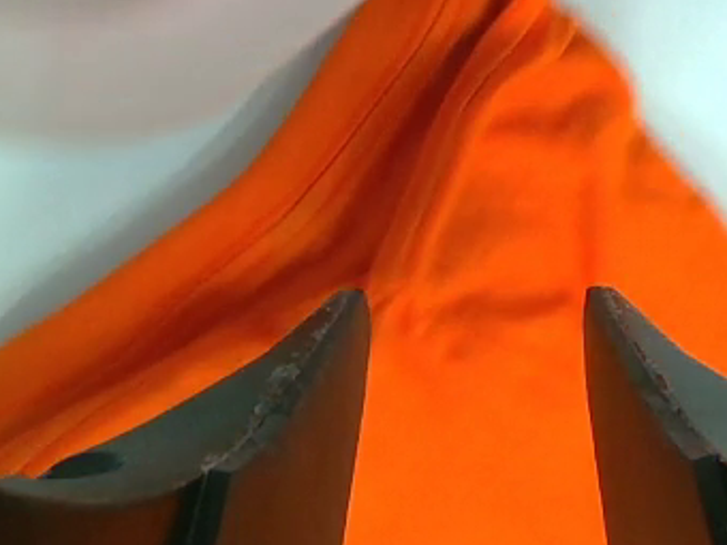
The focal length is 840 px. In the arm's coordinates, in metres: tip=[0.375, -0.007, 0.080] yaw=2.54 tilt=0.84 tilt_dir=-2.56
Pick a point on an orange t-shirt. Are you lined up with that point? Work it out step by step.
Orange t-shirt: pixel (462, 167)
Going straight down, the gripper lands at: (393, 262)
Gap right in the picture ≈ 0.018 m
Gap up in the picture ≈ 0.021 m
Picture right, in the arm's axes = (cos(yaw), sin(yaw)) = (cos(2.54), sin(2.54)) = (-0.824, 0.566)
Picture up, in the arm's axes = (-sin(yaw), cos(yaw)) = (-0.566, -0.824)
Move = gap right × picture right + gap up × picture up = 0.018 × (-0.824, 0.566) + 0.021 × (-0.566, -0.824) = (-0.027, -0.007) m
New position = tip + move = (0.375, -0.007) + (-0.027, -0.007) = (0.348, -0.014) m
Length of the move = √((-0.027)² + (-0.007)²) = 0.028 m
Lined up (within 0.02 m)? 0.028 ≥ 0.02, so no
